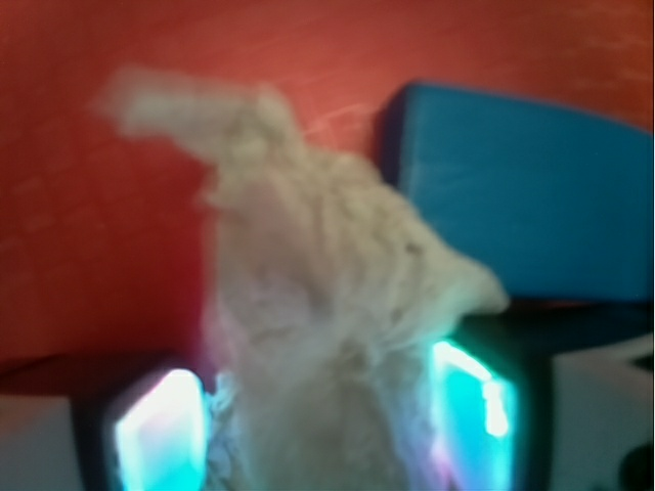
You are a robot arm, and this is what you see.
I'd like to know the distance between the spot at (442, 54) and the small blue block at (523, 195). (in inches) Digits only.
1.4

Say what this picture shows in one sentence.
A blurry close-up shows a crumpled, off-white piece of soft material between two brightly lit gripper fingers, with a blue block beside it on a red surface.

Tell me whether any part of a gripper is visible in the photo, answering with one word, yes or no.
Yes

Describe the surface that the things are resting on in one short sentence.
They are on a red surface with a faint grid-like texture.

How far does the camera sit from the spot at (165, 213)? (in inches) Digits only.
2.6

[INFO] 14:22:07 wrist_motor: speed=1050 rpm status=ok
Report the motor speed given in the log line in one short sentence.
The logged motor speed is 1050 rpm.

At what distance from the camera does the spot at (135, 17) appear? (in inches) Digits only.
2.5

Does the small blue block at (523, 195) fall at a range of less than 1.6 inches from the camera? True or false?
false

